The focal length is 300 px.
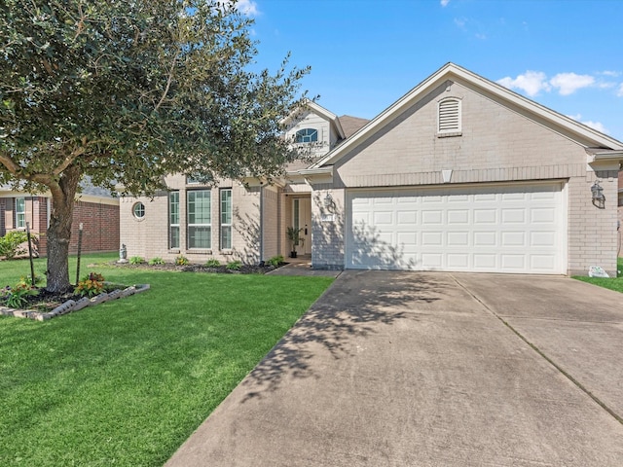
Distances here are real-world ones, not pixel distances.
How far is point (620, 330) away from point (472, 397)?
314 cm

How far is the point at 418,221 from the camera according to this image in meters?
9.14

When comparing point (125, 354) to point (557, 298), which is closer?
point (125, 354)

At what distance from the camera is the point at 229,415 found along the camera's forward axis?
227 centimetres

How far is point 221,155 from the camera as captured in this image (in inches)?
185

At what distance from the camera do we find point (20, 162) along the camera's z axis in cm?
543

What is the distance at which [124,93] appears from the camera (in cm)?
395

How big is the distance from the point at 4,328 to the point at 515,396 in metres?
6.28

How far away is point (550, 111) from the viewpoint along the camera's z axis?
7.84 meters

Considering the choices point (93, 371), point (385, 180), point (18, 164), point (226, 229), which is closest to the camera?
point (93, 371)

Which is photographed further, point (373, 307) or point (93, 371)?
point (373, 307)

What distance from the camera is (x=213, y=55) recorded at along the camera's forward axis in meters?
4.10

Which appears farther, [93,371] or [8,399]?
[93,371]

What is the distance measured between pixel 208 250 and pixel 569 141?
1140 centimetres

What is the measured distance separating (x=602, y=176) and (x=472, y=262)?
3.78 m

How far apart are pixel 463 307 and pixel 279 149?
4296 millimetres

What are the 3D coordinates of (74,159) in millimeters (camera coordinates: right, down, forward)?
(-3963, -1245, 5039)

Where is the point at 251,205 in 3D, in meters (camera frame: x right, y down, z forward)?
(-2.11, -0.98, 10.64)

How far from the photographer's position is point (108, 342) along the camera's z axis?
12.1 ft

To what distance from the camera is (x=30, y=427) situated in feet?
6.88

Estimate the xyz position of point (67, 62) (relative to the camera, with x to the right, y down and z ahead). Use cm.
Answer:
(-290, -203, 359)

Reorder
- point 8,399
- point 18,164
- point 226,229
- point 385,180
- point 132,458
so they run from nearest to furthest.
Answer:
point 132,458 < point 8,399 < point 18,164 < point 385,180 < point 226,229

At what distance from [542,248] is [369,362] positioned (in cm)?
775
